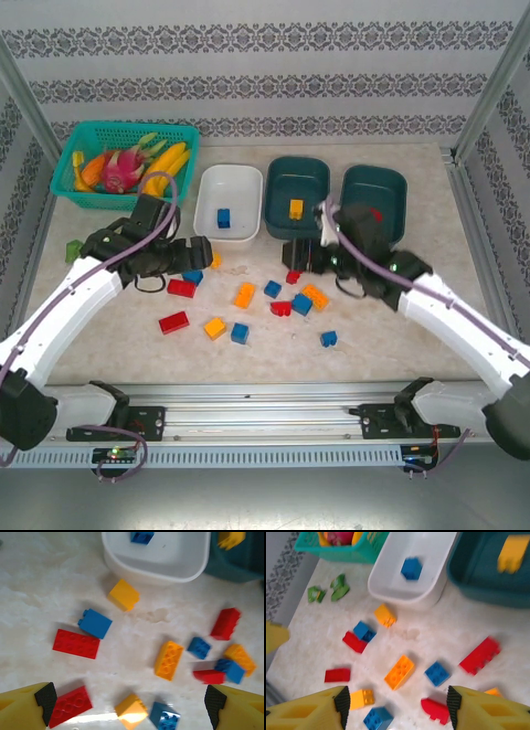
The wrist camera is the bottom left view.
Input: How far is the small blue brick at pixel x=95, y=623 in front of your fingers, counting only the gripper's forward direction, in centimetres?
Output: About 15 centimetres
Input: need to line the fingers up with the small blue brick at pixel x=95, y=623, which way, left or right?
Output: Left
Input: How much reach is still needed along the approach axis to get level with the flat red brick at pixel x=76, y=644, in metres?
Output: About 0.14 metres
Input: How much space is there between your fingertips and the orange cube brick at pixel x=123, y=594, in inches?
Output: About 7 inches
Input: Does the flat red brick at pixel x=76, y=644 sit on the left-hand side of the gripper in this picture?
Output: Yes
